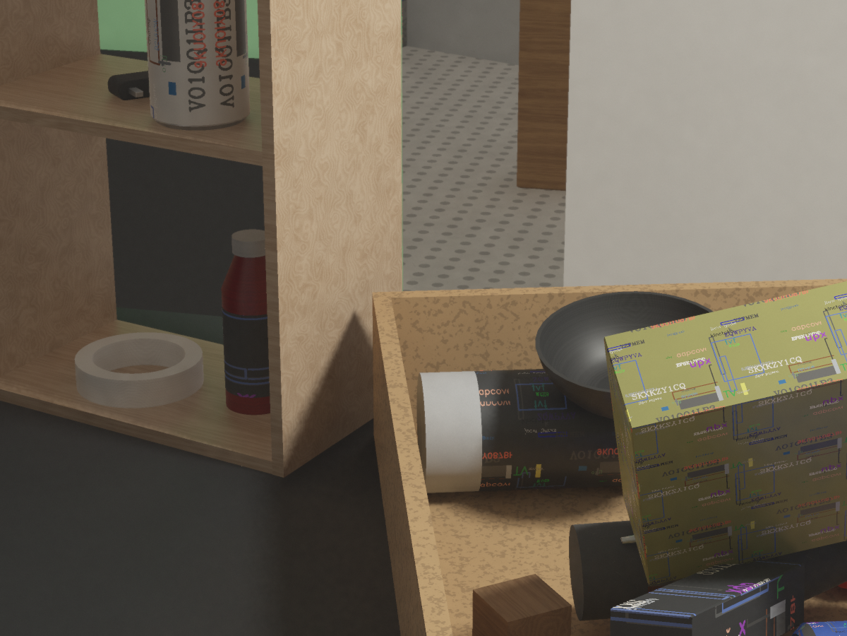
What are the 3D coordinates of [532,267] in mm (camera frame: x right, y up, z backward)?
(206, 96, -3679)

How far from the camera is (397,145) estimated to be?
1.517 metres

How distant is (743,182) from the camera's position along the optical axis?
2539 mm

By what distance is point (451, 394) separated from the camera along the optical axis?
1.393 m

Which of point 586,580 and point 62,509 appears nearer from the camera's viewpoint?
point 586,580

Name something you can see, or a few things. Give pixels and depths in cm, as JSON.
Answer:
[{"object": "box", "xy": [719, 603], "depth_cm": 103.7}]

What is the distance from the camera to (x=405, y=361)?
4.917 ft

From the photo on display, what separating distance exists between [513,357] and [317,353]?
0.154m

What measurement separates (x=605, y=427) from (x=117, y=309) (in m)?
0.581

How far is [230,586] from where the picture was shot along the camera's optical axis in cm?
130.7

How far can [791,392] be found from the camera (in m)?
1.046

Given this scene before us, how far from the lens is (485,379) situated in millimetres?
1407

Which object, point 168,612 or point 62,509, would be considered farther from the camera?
point 62,509

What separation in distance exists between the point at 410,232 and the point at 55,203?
7.388ft

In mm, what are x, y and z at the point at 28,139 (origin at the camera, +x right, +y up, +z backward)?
(-324, 146, -1593)

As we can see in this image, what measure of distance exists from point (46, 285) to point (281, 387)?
31.1 centimetres

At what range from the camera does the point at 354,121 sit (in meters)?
1.456

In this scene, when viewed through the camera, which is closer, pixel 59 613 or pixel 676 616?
pixel 676 616
